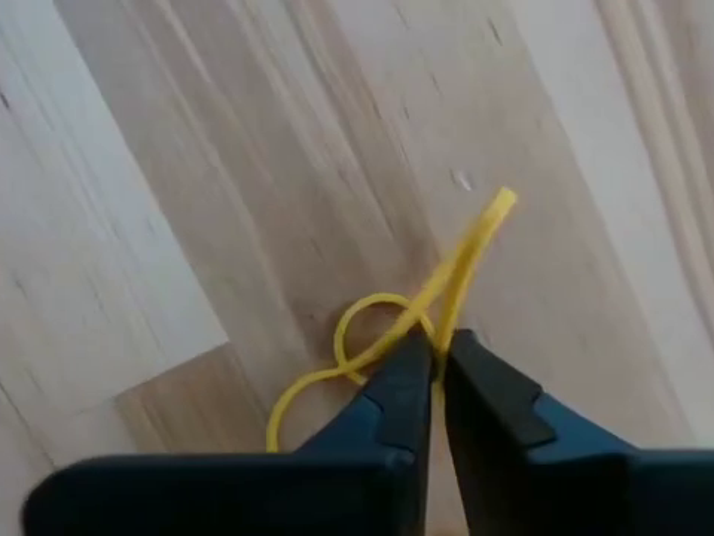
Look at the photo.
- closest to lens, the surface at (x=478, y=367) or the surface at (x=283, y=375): the surface at (x=478, y=367)
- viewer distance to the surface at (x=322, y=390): 112 mm
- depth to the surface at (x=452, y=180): 105 mm
